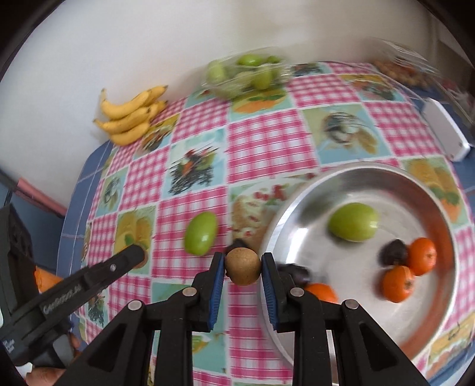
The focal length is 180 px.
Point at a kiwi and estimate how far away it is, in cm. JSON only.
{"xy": [241, 262], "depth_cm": 11.3}
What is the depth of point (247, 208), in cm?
22.6
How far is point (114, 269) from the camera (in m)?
0.118
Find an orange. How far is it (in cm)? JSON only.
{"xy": [322, 291], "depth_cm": 13.8}
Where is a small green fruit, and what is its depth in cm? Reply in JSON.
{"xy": [353, 221], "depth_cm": 14.7}
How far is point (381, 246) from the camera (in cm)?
15.3
